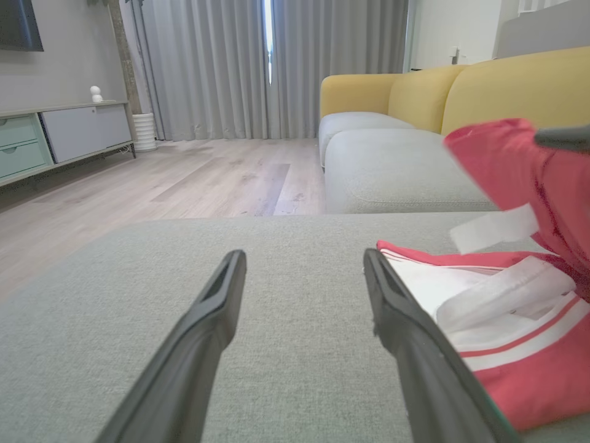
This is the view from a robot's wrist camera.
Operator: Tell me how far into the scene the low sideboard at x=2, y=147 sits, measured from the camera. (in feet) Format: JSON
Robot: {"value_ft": 5.2}
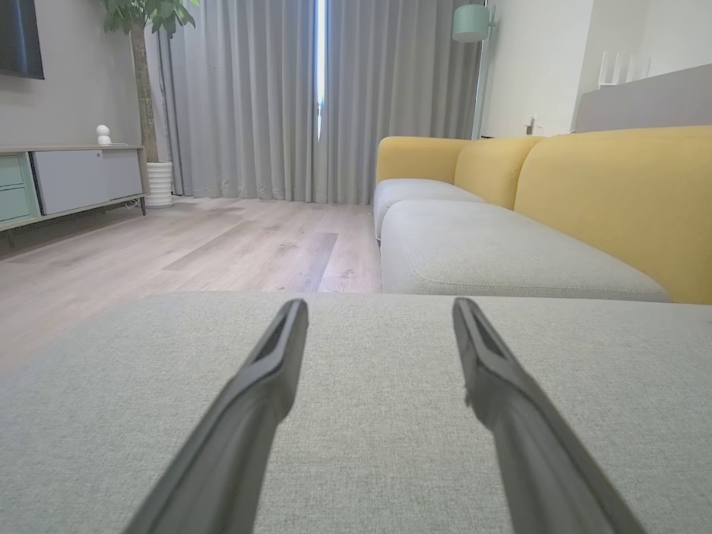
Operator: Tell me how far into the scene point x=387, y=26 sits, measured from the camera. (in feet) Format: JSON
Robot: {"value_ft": 10.9}
